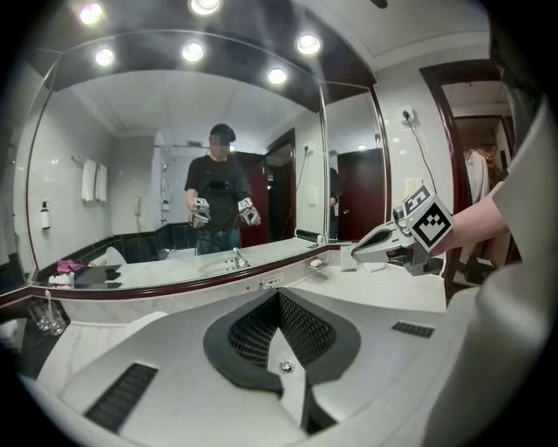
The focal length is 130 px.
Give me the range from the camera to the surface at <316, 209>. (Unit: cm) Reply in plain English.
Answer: Relative to the camera, the surface at <316, 209> sits at a depth of 107.6 cm.
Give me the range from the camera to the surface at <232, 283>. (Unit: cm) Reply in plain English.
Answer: Relative to the camera, the surface at <232, 283> sits at a depth of 40.1 cm.
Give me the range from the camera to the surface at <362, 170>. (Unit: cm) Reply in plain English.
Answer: Relative to the camera, the surface at <362, 170> sits at a depth of 153.3 cm.
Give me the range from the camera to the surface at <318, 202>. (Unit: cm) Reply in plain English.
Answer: Relative to the camera, the surface at <318, 202> sits at a depth of 105.2 cm.
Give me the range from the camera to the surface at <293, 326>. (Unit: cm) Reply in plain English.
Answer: Relative to the camera, the surface at <293, 326> sits at a depth of 8.2 cm.
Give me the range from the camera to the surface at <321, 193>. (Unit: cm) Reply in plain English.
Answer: Relative to the camera, the surface at <321, 193> sits at a depth of 102.1 cm.
